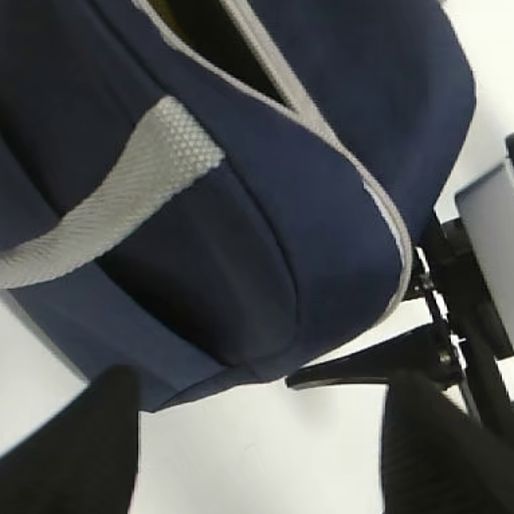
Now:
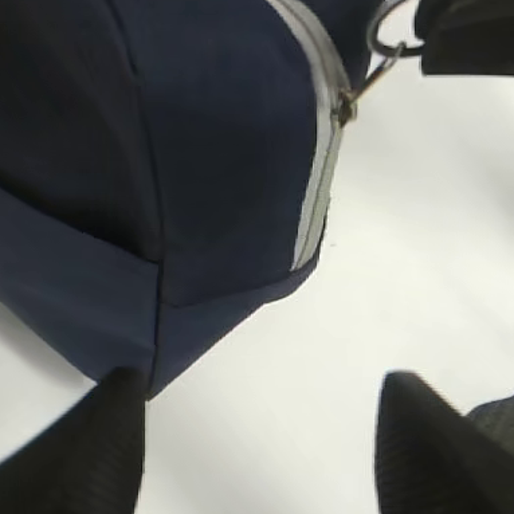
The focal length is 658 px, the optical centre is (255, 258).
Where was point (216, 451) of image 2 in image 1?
[199, 437]
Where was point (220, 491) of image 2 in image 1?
[199, 479]
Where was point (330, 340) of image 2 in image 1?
hidden
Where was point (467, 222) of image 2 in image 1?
hidden
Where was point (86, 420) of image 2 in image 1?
on the gripper
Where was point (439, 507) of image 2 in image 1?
on the gripper
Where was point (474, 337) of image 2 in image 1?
hidden
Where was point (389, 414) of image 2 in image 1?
on the gripper
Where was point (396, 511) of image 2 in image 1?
on the gripper
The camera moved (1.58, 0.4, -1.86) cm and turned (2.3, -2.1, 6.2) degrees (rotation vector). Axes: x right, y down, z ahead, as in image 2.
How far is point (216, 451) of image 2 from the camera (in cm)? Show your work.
Match in image 1: (199, 437)
Lens distortion: small
Corrected for the turn = (199, 437) rotated by (-2.3, 2.1, -6.2) degrees = (244, 469)
Disparity in x = 244 - 216 = 28 px
Pixels from centre = 244 - 255 = -11 px
Depth = (focal length × move right - pixels from centre × move ahead) / disparity = (658 × 1.58 - (-11) × (-1.86)) / 28 = (1039.64 - 20.46) / 28 = 1019.18 / 28 = 36.4 cm
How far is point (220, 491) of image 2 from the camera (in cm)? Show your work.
Match in image 1: (199, 479)
Lens distortion: small
Corrected for the turn = (199, 479) rotated by (-2.3, 2.1, -6.2) degrees = (248, 512)
Disparity in x = 248 - 220 = 28 px
Pixels from centre = 248 - 255 = -7 px
Depth = (focal length × move right - pixels from centre × move ahead) / disparity = (658 × 1.58 - (-7) × (-1.86)) / 28 = (1039.64 - 13.02) / 28 = 1026.62 / 28 = 36.7 cm
